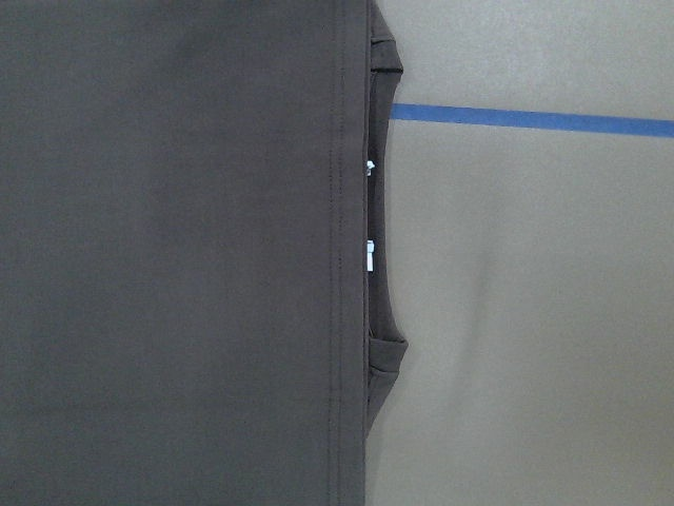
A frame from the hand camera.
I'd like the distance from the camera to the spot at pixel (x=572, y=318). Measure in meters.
Approx. 0.286 m
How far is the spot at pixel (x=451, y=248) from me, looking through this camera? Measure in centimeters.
Approx. 29.3 cm
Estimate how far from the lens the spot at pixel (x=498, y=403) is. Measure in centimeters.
Approx. 28.8 cm
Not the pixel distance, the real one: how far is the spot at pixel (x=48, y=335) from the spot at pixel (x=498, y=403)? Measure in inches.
Approx. 11.2 in
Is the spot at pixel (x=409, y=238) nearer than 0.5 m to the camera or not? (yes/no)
Yes
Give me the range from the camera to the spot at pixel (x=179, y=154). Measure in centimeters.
Approx. 30.9 cm
